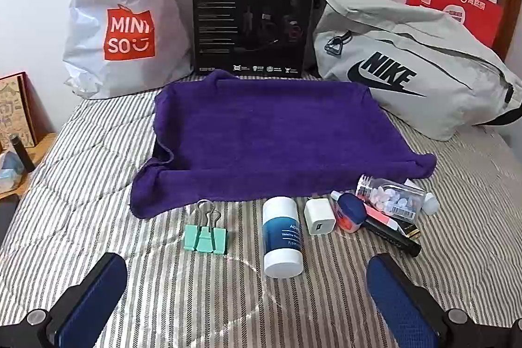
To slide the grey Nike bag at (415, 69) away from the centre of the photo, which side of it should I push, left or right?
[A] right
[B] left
[B] left
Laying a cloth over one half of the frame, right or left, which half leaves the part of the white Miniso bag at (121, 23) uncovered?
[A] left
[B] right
[B] right
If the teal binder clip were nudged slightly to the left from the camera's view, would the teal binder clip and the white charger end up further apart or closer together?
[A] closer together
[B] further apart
[B] further apart
